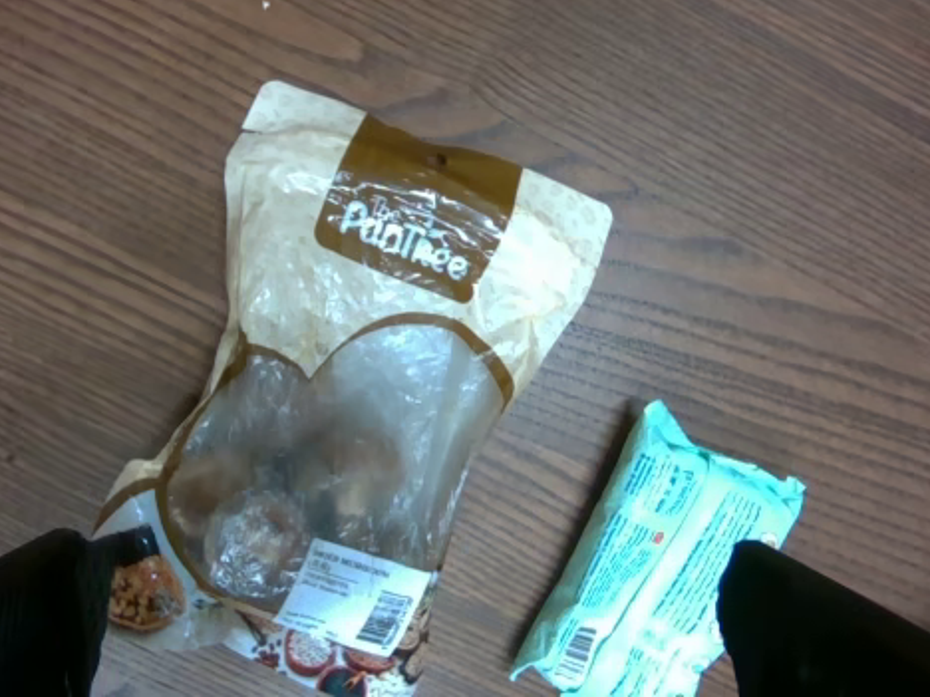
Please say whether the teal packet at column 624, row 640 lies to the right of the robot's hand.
yes
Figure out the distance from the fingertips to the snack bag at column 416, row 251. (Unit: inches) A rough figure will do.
approximately 7 inches
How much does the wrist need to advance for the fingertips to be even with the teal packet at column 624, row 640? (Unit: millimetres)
approximately 111 millimetres
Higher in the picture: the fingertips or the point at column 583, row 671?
the fingertips
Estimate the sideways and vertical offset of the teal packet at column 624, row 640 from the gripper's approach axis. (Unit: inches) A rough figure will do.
4 inches to the right / 6 inches down
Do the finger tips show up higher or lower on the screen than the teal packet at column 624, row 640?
higher
